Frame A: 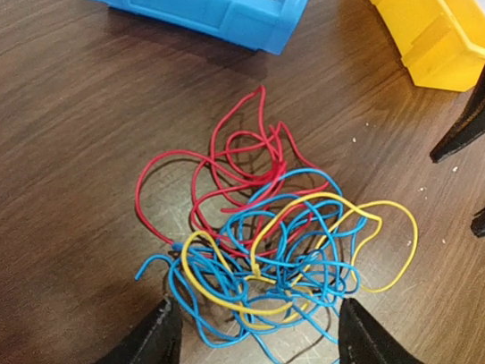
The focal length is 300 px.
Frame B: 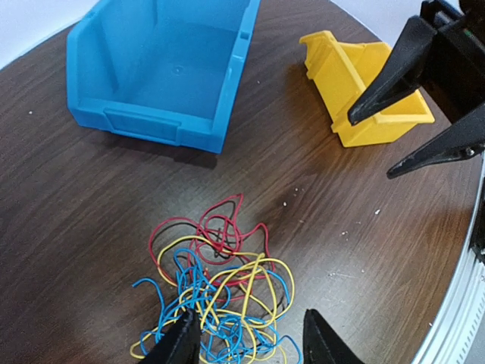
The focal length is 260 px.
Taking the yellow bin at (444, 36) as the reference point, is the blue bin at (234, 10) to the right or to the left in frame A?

Left.

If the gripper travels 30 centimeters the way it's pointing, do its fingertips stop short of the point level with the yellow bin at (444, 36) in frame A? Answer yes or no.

No.

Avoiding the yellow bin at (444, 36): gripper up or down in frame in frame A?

Down.

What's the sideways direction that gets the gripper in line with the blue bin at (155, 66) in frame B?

Left.

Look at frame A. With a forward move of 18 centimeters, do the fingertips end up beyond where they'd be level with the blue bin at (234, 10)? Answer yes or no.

Yes.

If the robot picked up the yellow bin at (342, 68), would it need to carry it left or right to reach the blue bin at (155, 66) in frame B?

Left.

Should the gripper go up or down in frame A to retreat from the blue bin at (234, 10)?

Down.

